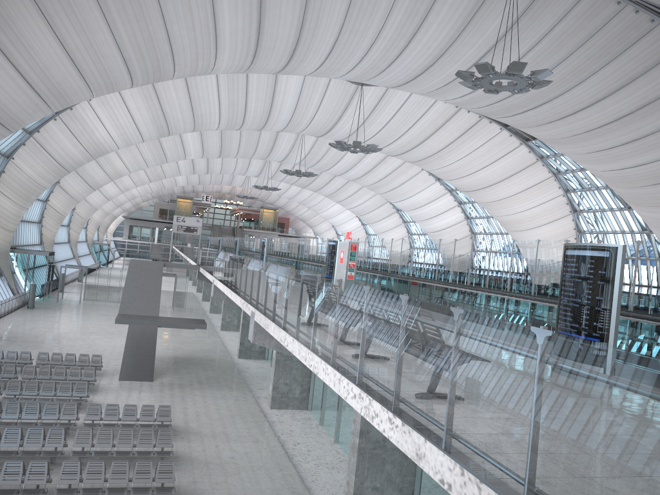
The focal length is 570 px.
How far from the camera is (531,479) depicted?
324 cm

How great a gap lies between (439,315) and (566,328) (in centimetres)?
439

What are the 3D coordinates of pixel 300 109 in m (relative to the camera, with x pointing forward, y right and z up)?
(45.47, -2.33, 11.00)

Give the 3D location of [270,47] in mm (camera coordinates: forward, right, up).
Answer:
(28428, -2965, 9954)

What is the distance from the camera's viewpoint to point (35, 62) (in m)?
24.0

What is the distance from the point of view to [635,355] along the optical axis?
2637mm

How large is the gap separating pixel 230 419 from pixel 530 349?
18914 millimetres

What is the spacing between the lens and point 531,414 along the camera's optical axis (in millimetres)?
3298

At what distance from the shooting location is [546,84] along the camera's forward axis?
23.8 metres

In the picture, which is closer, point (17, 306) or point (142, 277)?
point (142, 277)

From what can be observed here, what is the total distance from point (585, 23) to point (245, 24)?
1622 cm

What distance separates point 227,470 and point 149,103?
1255 inches

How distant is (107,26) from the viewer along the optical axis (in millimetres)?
23954

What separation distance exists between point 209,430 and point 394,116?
3324 centimetres

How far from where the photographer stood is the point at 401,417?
4.94 metres

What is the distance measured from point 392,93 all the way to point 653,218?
20774 mm

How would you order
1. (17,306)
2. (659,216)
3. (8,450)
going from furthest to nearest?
(17,306)
(659,216)
(8,450)

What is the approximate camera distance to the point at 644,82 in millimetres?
30375

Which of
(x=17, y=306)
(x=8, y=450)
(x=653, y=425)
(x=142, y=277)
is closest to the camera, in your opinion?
(x=653, y=425)

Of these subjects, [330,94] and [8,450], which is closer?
[8,450]

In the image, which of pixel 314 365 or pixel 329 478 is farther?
pixel 329 478

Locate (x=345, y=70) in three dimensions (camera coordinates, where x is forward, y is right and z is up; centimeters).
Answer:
(3235, 89, 1001)

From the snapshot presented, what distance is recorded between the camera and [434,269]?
59.5ft
